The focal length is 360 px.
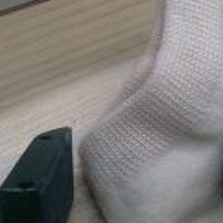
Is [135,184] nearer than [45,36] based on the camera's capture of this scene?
Yes

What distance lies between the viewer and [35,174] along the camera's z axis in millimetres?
74

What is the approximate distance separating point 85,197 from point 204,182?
0.035m

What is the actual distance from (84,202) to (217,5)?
0.220 ft

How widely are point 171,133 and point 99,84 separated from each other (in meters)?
0.038

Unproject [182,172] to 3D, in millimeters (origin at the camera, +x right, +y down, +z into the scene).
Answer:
(21, 18, 105)

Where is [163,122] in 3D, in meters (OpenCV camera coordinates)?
(0.015, 0.003, 0.105)

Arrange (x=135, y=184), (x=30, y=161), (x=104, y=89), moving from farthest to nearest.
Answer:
(x=104, y=89)
(x=135, y=184)
(x=30, y=161)

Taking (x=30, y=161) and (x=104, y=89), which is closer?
(x=30, y=161)

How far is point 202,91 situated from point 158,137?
0.73 inches

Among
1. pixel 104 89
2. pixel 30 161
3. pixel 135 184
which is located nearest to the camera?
pixel 30 161

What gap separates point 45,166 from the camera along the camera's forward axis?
7.8 centimetres

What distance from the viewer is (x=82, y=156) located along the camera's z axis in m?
0.097

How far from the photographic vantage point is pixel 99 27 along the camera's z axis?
0.480 ft

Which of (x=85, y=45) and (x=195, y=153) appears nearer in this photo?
(x=195, y=153)

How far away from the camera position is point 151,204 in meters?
0.103

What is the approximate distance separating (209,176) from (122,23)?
0.080m

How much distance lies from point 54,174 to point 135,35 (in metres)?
0.084

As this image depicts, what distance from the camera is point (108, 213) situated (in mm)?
104

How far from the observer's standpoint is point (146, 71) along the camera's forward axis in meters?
0.093

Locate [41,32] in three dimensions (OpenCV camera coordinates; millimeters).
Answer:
(-27, -31, 143)

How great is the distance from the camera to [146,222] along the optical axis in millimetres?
102

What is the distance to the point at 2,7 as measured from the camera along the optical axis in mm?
142
